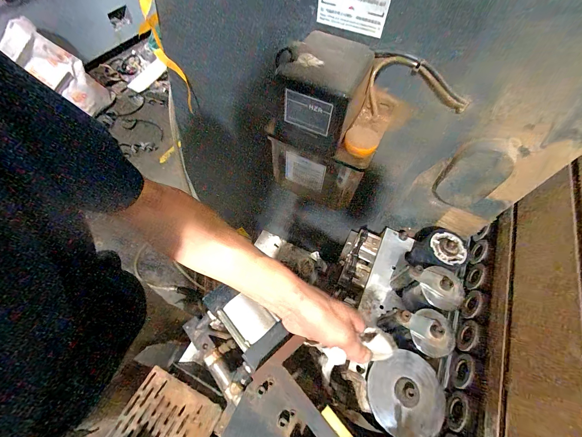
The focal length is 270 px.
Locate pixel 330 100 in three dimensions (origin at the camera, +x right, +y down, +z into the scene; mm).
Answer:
(41, -120, 272)

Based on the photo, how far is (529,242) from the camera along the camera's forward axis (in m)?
0.390

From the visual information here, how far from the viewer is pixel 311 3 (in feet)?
1.009

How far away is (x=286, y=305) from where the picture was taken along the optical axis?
309 millimetres

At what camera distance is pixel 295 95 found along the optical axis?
28.8 centimetres

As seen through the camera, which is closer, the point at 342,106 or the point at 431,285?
the point at 342,106

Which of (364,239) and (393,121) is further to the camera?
(364,239)

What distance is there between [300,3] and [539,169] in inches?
14.25

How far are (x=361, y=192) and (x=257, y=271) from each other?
307 millimetres

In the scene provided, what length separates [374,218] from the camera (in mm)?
579

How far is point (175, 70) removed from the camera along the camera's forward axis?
0.498 m

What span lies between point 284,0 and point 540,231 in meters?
0.460

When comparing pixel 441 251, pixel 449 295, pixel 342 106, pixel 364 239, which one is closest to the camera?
pixel 342 106

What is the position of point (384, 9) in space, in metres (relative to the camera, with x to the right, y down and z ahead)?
(0.100, -0.224, 0.284)

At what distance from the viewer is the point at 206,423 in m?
0.406

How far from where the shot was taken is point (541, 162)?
332 millimetres

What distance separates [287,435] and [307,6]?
0.542 meters

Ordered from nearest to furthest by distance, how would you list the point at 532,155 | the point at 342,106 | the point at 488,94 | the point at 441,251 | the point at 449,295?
the point at 342,106 < the point at 488,94 < the point at 532,155 < the point at 449,295 < the point at 441,251

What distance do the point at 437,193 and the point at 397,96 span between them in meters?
0.169

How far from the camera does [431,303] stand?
397 mm

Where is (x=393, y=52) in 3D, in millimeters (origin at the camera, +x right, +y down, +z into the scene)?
(117, -191, 306)

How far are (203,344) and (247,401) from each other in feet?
0.354

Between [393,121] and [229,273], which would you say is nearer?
[229,273]
